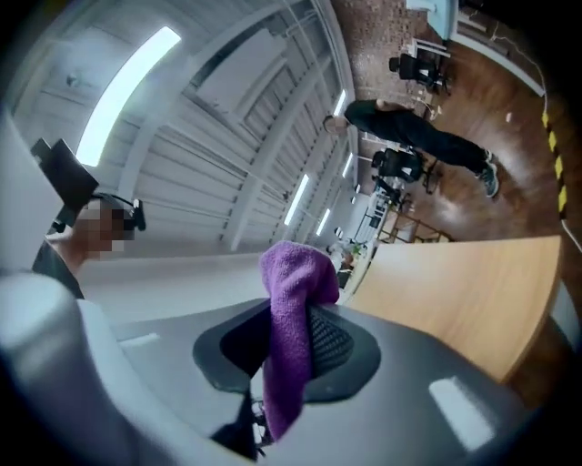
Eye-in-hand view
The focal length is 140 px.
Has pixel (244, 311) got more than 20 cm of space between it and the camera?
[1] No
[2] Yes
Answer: 1
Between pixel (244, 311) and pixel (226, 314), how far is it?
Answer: 1.1 cm.
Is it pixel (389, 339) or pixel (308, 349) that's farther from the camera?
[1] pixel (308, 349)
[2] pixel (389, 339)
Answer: 1
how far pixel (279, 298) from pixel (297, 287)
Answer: 1.5 cm.
